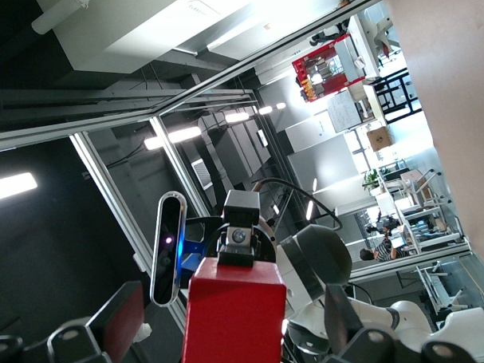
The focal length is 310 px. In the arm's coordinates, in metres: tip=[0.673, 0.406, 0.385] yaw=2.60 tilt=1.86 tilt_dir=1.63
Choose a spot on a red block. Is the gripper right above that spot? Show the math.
Red block: pixel (236, 320)
Going straight down, the gripper lands at: (250, 286)
Offset right in the picture ≈ 0.005 m (as if seen from straight overhead; perspective puts the point's pixel left of the landing spot)
Offset up in the picture ≈ 0.013 m (as if seen from straight overhead; perspective puts the point's pixel below the landing spot)
Picture right, in the arm's axes = (cos(yaw), sin(yaw)) = (cos(2.60), sin(2.60)) = (-0.857, 0.516)
Picture up, in the arm's axes = (-sin(yaw), cos(yaw)) = (-0.516, -0.857)
Move = offset right × picture right + offset up × picture up = 0.005 × (-0.857, 0.516) + 0.013 × (-0.516, -0.857) = (-0.011, -0.009) m
Target = tip + move = (0.673, 0.406) + (-0.011, -0.009) = (0.662, 0.397) m
Length of the move = √((-0.011)² + (-0.009)²) = 0.014 m
Lined up (within 0.02 m)? 0.014 < 0.02, so yes
